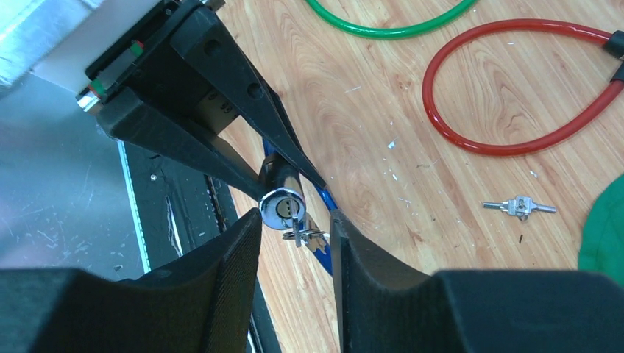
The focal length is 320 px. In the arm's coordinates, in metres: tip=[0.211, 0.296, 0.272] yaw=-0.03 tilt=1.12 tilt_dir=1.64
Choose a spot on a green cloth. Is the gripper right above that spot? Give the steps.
Green cloth: pixel (601, 255)
Spot straight below the gripper: (300, 218)
Error right in the image ≈ 0.256 m
Error up in the image ≈ -0.019 m
Image right, in the arm's axes = (cos(yaw), sin(yaw)) = (cos(-0.03), sin(-0.03)) = (1.000, -0.030)
Image up, in the arm's axes = (-sin(yaw), cos(yaw)) = (0.030, 1.000)
Move = error right · image right + error up · image up = 0.256 · (1.000, -0.030) + (-0.019) · (0.030, 1.000) = (0.255, -0.027) m
Target = tip + move = (0.211, 0.296) + (0.255, -0.027) = (0.466, 0.269) m
Length of the move = √(0.255² + (-0.027)²) = 0.256 m
Lined up (within 0.02 m)? 0.256 ≥ 0.02, so no
